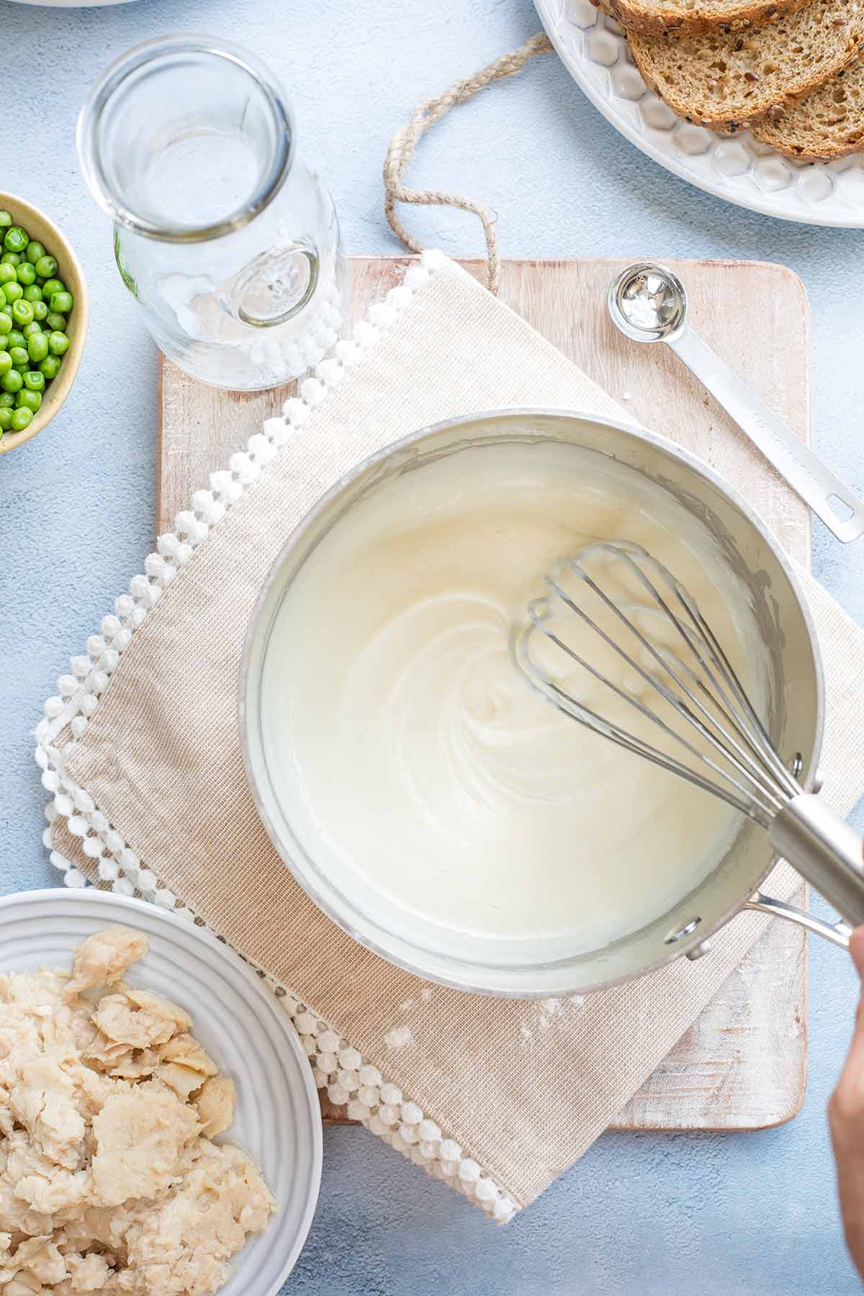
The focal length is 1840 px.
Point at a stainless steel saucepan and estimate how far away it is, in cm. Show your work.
Position in the image: (696, 902)
Edges: (400, 965), (711, 472)
Size in pixels = √((711 - 400)² + (965 - 472)²) = 583 px
Physical size ≈ 18.8 cm
Distance = focal length · physical size / size in pixels = 1840 · 18.8 / 583 = 59.3 cm
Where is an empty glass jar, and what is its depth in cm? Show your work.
Position in the image: (215, 210)
Edges: (147, 42), (283, 381)
Size in pixels = √((283 - 147)² + (381 - 42)²) = 365 px
Physical size ≈ 12.8 cm
Distance = focal length · physical size / size in pixels = 1840 · 12.8 / 365 = 64.5 cm
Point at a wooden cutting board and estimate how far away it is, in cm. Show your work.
Position in the image: (675, 406)
Edges: (526, 263), (785, 1119)
Size in pixels = √((785 - 526)² + (1119 - 263)²) = 894 px
Physical size ≈ 33.6 cm
Distance = focal length · physical size / size in pixels = 1840 · 33.6 / 894 = 69.2 cm
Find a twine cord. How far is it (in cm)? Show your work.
Position in the image: (420, 129)
Edges: (412, 249), (539, 32)
Size in pixels = √((539 - 412)² + (249 - 32)²) = 251 px
Physical size ≈ 9.9 cm
Distance = focal length · physical size / size in pixels = 1840 · 9.9 / 251 = 72.6 cm
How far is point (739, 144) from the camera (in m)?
0.731
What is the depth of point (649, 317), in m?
0.689
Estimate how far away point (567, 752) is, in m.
0.647
